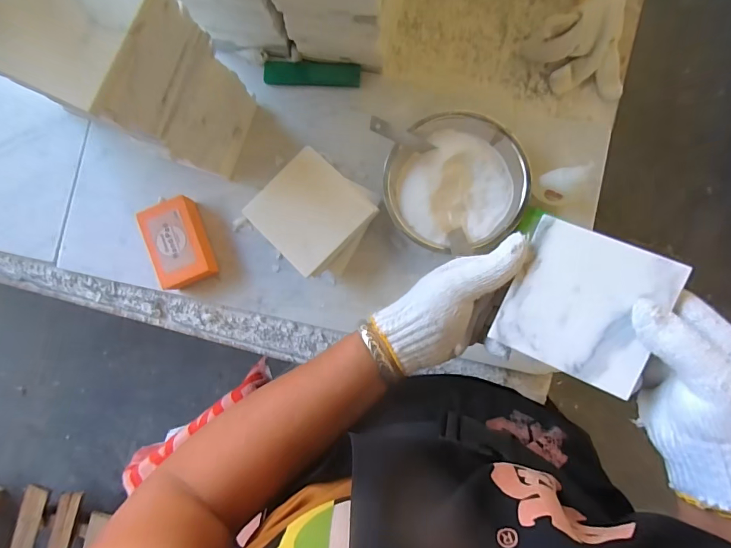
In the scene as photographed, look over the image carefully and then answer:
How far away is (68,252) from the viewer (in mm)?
492

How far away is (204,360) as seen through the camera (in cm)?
130.0

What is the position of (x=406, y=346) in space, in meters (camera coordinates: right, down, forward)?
(0.032, 0.056, 0.312)

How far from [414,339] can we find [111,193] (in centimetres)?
41.6

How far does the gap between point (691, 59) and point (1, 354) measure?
241.9 cm

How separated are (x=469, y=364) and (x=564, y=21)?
0.38m

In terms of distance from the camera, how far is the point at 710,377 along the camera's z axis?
241 millimetres

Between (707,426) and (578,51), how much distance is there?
39.5cm

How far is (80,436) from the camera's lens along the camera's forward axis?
128.3cm

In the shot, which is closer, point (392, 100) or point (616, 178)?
point (392, 100)

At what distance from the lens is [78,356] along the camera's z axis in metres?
1.34

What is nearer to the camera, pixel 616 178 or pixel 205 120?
pixel 205 120

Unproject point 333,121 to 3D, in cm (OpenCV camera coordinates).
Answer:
(-3.8, -17.9, 46.9)

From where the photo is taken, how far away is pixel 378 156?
1.534 ft

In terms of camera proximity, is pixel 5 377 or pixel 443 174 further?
pixel 5 377

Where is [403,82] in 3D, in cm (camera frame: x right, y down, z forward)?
(4.4, -22.6, 47.2)

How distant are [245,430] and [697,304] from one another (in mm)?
330

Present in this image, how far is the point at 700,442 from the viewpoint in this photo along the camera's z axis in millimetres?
252

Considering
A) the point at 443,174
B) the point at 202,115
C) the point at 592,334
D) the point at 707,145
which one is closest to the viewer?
the point at 592,334

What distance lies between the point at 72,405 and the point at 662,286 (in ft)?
5.25

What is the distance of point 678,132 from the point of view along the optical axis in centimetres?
128.5

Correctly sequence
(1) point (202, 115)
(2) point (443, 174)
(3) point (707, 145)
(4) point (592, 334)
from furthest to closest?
(3) point (707, 145), (2) point (443, 174), (1) point (202, 115), (4) point (592, 334)

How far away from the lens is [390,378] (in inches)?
12.61
